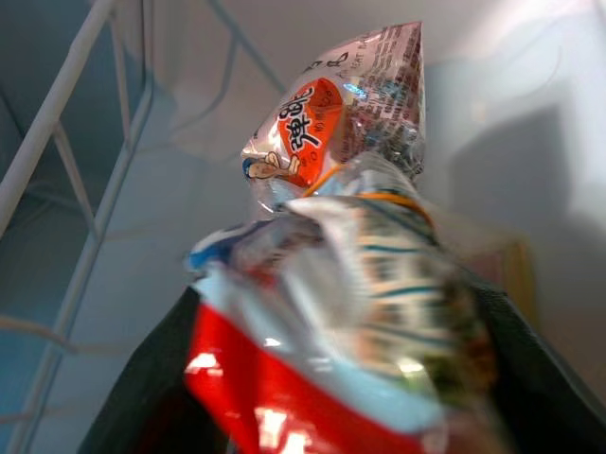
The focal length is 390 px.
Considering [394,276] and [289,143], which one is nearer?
[394,276]

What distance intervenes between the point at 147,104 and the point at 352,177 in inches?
8.55

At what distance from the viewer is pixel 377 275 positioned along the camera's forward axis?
0.061 metres

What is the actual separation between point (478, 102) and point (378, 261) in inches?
6.90

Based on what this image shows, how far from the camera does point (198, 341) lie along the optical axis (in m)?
0.062

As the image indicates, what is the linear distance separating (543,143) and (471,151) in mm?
41

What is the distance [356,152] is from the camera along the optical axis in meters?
0.091

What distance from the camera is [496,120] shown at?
18.7 centimetres

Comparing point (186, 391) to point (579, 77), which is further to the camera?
point (579, 77)

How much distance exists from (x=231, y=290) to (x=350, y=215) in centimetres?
2.4

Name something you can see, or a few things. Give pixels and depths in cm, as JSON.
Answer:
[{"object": "snack bag", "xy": [351, 218], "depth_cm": 6.6}]

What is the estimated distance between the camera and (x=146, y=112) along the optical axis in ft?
0.815

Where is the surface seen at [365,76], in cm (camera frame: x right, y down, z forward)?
(1.6, -4.1, 10.3)

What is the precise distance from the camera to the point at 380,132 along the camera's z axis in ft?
0.313

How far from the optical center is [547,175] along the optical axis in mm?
151

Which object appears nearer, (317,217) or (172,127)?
(317,217)

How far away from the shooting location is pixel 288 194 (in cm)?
9.5

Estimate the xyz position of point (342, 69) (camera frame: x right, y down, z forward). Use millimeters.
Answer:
(10, -44, 106)
